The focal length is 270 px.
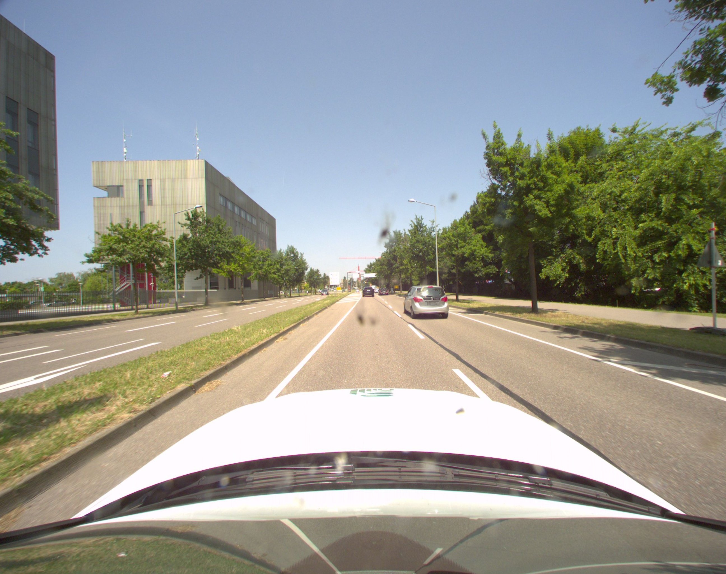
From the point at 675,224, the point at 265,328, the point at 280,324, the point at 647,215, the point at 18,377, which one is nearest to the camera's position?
the point at 18,377

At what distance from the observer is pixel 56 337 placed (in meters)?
11.6

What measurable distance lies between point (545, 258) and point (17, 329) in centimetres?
3130

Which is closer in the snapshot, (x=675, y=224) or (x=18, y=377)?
(x=18, y=377)

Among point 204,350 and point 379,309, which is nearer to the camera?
point 204,350

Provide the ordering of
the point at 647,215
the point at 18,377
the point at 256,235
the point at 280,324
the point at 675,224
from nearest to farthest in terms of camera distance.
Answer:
the point at 18,377, the point at 280,324, the point at 675,224, the point at 647,215, the point at 256,235

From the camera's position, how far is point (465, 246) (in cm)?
2043

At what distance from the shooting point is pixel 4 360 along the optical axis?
278 inches

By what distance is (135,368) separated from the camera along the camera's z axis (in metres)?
4.54

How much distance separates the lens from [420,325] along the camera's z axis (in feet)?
34.9

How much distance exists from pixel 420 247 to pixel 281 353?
80.5ft

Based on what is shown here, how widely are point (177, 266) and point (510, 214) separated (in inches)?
1248

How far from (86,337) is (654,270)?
85.3 ft

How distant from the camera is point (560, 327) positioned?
29.3 ft

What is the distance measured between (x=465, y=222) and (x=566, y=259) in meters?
7.47

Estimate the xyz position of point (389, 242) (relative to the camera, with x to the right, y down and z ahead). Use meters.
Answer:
(4.07, -8.14, 51.77)

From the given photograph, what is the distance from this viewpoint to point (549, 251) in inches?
779

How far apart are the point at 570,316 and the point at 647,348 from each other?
5232mm

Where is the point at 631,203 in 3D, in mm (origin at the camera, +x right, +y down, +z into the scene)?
(15192, -4646, 15650)

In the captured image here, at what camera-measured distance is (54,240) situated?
50.2ft

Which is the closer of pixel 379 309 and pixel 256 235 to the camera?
pixel 379 309

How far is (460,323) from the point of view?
11.1 m

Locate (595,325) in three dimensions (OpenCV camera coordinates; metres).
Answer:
(7.34, 1.28, 8.76)
